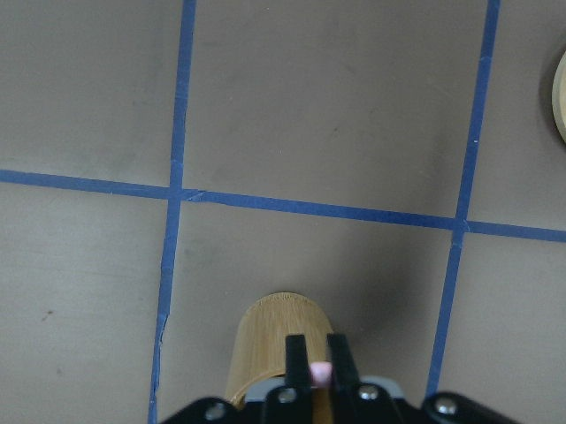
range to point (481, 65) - 13 in
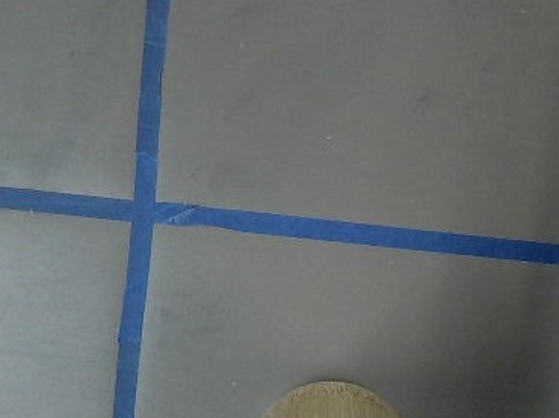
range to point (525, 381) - 13 in
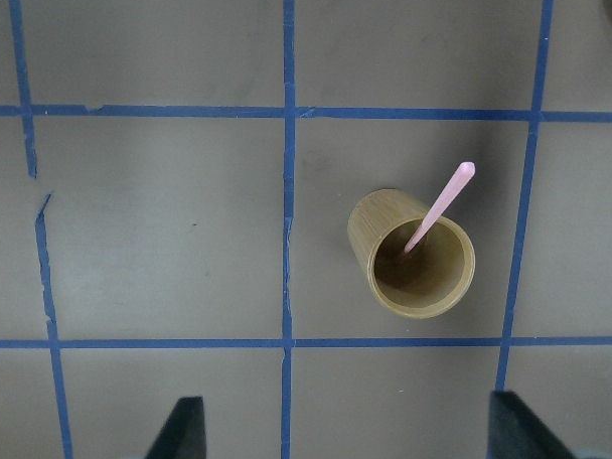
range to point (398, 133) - 18 in
